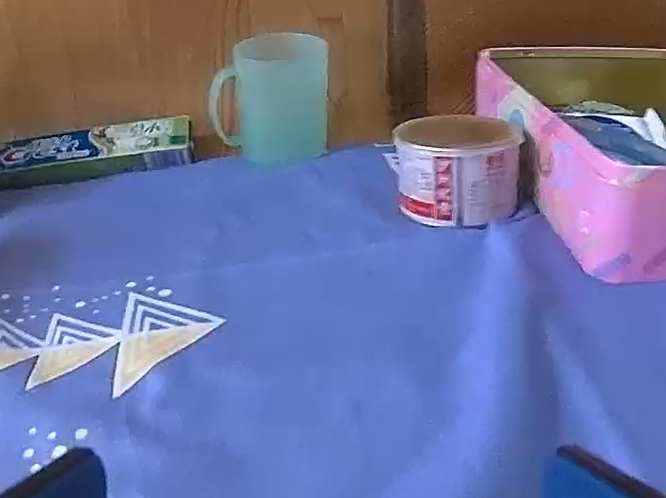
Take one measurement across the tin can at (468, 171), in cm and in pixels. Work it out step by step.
Real size ≈ 7.9 cm
Edges: (398, 171), (519, 171)
Apparent size = 519 - 398 = 121 px
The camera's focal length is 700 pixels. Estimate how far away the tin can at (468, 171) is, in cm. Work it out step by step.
Depth = focal length * real size / apparent size = 700 * 7.9 / 121 = 45.7 cm
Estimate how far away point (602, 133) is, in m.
0.44
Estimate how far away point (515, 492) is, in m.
0.25
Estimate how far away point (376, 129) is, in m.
0.67
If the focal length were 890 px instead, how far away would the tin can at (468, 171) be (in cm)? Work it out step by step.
Depth = focal length * real size / apparent size = 890 * 7.9 / 121 = 58.1 cm
